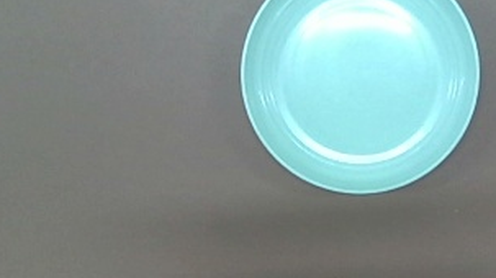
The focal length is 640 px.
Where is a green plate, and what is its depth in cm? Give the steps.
Location: (360, 74)
Edge pixels: (241, 74), (478, 74)
Size in the image = 478 - 241 = 237 px
Real size: about 19.6 cm
Distance = focal length * real size / size in the image = 640 * 19.6 / 237 = 52.9 cm
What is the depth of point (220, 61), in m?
0.549
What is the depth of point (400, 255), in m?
0.571
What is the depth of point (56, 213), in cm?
57.1
